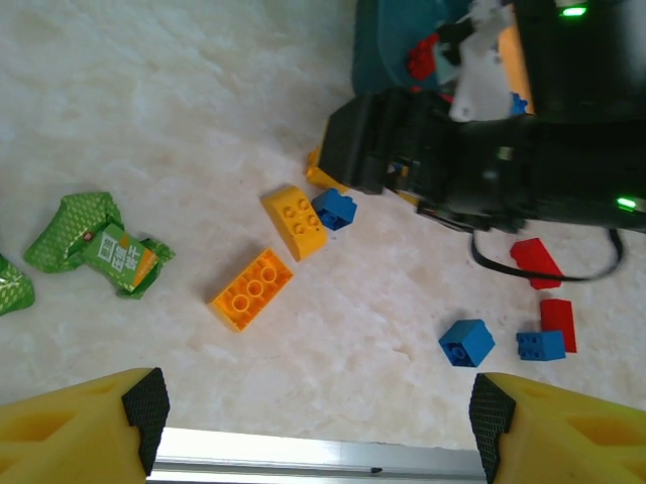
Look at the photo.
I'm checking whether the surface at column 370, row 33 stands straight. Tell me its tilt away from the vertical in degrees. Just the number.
3

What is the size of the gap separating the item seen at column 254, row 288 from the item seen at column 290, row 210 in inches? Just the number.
0.7

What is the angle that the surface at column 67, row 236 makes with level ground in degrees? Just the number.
14

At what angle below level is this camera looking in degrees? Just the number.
59

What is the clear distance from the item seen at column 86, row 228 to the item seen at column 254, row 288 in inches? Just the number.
1.6

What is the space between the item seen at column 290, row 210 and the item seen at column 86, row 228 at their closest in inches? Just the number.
3.4

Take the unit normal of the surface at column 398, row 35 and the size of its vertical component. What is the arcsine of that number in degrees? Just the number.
89

